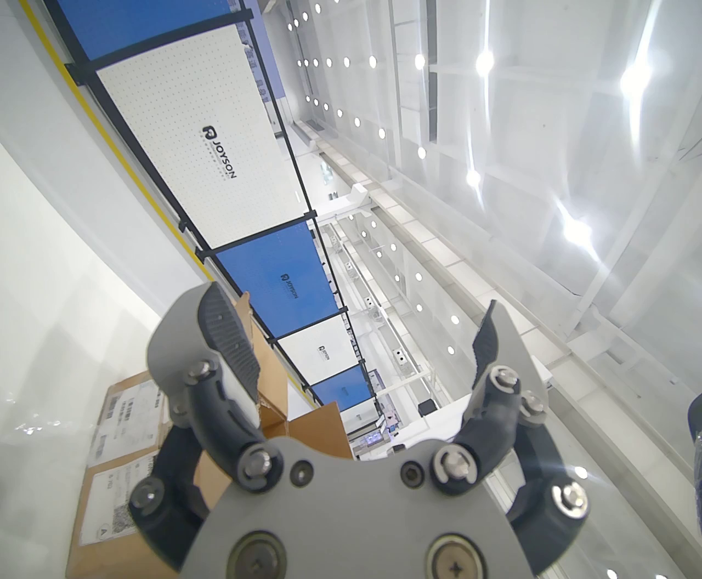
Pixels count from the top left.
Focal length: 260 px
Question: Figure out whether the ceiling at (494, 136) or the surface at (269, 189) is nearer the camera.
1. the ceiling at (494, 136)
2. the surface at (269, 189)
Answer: 2. the surface at (269, 189)

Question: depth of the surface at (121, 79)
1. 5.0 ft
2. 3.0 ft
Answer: 1. 5.0 ft

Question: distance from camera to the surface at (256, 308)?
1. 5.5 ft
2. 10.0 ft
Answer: 2. 10.0 ft

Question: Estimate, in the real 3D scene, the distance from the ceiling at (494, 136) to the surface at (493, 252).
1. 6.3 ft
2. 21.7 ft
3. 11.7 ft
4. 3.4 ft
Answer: 3. 11.7 ft

